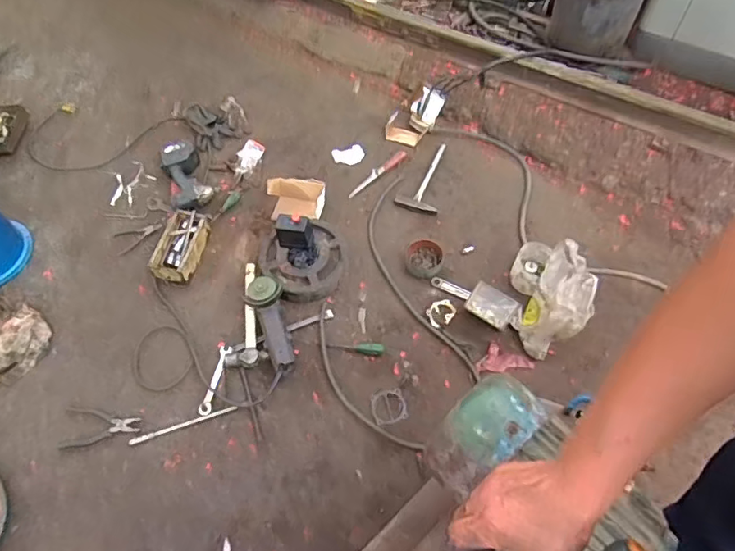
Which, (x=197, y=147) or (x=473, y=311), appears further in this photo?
(x=197, y=147)

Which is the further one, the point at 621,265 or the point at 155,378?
the point at 621,265

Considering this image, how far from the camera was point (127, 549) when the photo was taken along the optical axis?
45.03 inches

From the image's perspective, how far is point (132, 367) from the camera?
53.52 inches

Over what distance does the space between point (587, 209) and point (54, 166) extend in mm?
1784

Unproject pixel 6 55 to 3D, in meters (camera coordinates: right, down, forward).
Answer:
(-1.518, -0.927, 2.175)

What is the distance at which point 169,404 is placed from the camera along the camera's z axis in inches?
52.02

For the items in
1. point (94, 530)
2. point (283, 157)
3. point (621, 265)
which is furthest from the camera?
point (283, 157)

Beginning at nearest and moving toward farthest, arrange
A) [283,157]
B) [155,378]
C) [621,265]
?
[155,378] → [621,265] → [283,157]

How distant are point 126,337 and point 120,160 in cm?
73.6

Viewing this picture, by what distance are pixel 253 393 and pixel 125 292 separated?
0.51 m

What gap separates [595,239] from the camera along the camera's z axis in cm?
159.1

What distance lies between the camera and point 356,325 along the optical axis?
1.44 meters

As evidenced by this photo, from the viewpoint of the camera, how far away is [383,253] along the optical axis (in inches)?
60.47

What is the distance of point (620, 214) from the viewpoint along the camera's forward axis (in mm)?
1598

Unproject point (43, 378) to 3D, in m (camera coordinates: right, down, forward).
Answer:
(-0.842, 0.268, 1.349)

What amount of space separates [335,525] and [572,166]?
1.24 meters

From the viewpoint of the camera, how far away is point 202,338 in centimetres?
141.0

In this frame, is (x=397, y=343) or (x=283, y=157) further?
(x=283, y=157)

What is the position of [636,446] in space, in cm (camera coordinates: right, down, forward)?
(20.4, 13.0, 41.7)

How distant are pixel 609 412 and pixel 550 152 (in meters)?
1.42

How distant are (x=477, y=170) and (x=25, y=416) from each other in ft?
4.71

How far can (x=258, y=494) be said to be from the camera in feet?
4.00
